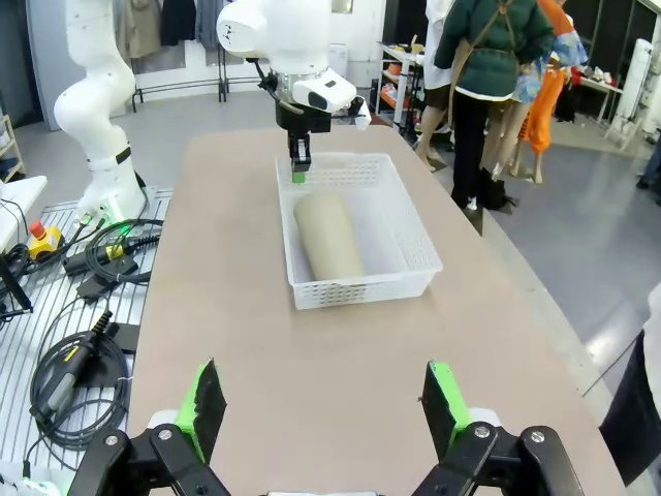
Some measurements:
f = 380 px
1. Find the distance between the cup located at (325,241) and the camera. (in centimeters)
51.4 centimeters
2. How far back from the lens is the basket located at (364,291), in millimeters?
511 millimeters
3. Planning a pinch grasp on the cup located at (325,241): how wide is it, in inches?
2.9 inches
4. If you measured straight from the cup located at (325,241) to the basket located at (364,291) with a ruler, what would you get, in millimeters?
87 millimeters
